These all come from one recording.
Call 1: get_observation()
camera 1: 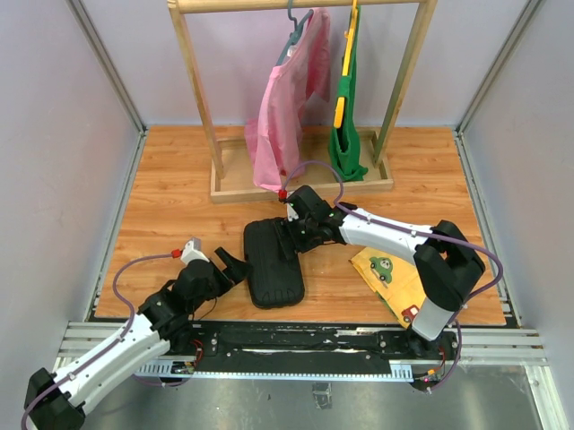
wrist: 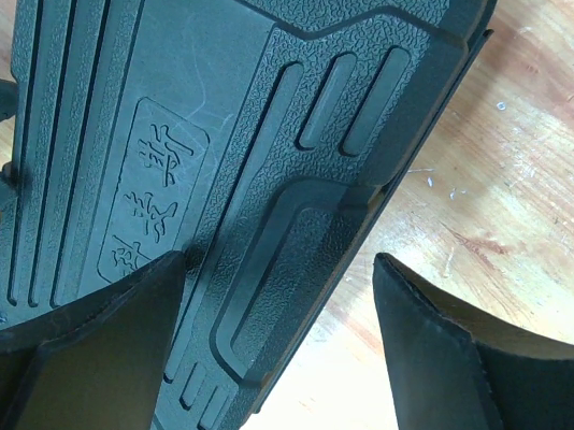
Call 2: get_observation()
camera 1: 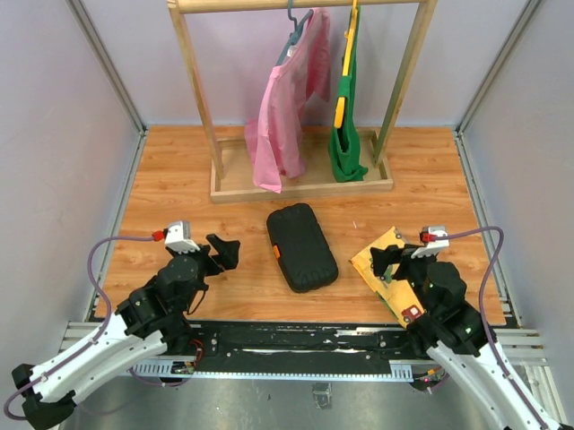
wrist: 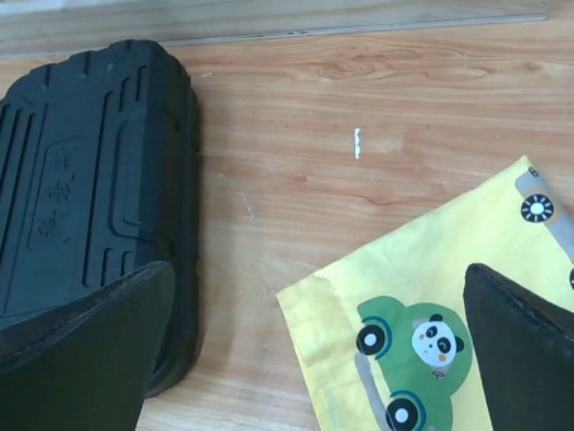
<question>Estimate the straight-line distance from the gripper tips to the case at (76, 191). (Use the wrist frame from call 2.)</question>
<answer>8.7 inches.</answer>
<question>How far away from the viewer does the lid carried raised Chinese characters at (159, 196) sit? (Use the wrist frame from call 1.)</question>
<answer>5.7 inches.</answer>
